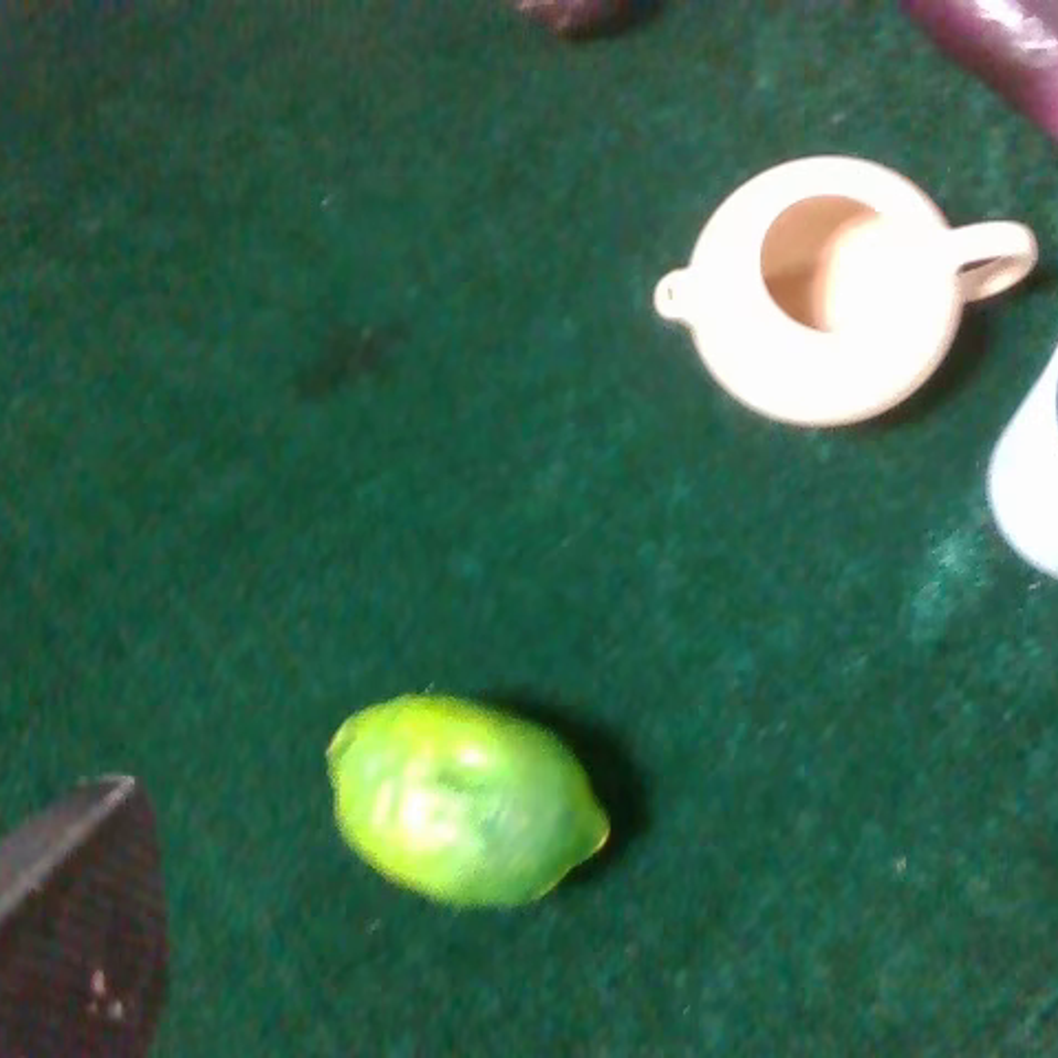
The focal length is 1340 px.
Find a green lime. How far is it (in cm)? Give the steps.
Location: (463, 799)
Opposite edges: (332, 743), (589, 860)
Size in the image = √((589 − 332)² + (860 − 743)²) = 282 px
Physical size ≈ 8.8 cm
Distance = focal length × physical size / size in the image = 1340 × 8.8 / 282 = 41.8 cm
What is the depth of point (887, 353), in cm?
42.4
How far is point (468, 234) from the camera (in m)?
0.501
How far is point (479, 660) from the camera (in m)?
0.467
